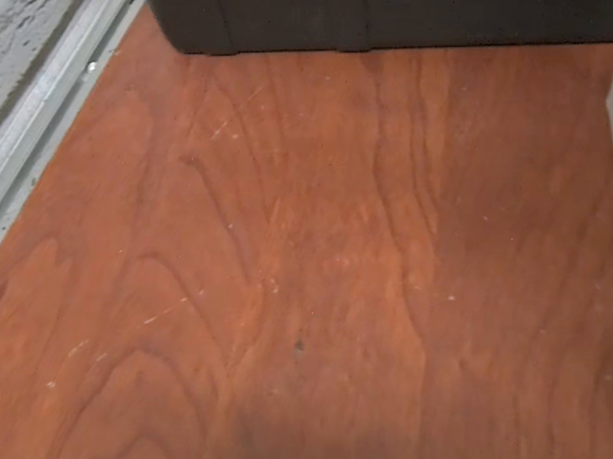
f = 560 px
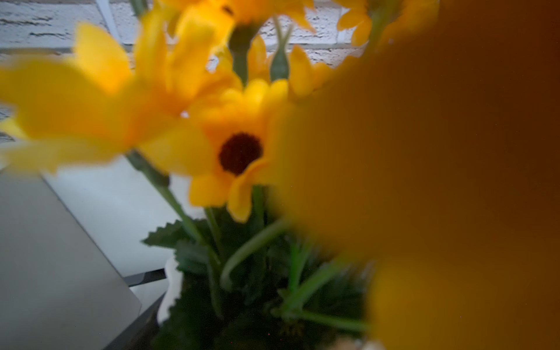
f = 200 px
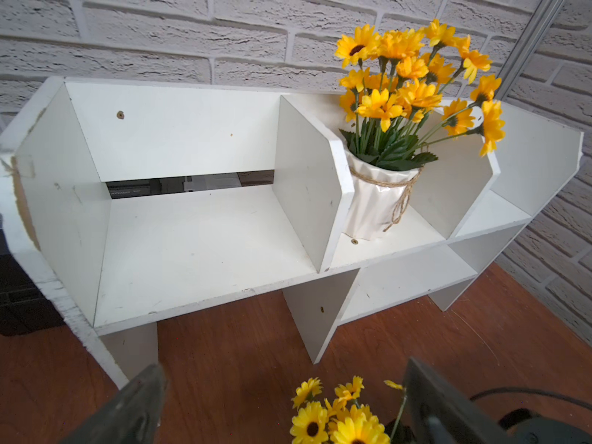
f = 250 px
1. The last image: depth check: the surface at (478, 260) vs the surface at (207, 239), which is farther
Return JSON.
{"estimate": "surface at (478, 260)"}
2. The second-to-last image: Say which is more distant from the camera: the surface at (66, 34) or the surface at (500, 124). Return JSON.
{"estimate": "surface at (66, 34)"}
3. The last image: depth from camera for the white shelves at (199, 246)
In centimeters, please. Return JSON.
{"estimate_cm": 23.9}
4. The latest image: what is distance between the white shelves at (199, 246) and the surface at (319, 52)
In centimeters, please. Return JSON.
{"estimate_cm": 42.8}
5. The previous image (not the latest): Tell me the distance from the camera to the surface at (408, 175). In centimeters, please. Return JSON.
{"estimate_cm": 4.3}
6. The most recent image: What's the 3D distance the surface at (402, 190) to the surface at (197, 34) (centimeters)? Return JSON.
{"estimate_cm": 38.9}
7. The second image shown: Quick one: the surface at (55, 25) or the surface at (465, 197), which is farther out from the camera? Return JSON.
{"estimate": "surface at (55, 25)"}
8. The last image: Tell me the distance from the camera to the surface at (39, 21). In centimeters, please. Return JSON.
{"estimate_cm": 31.9}
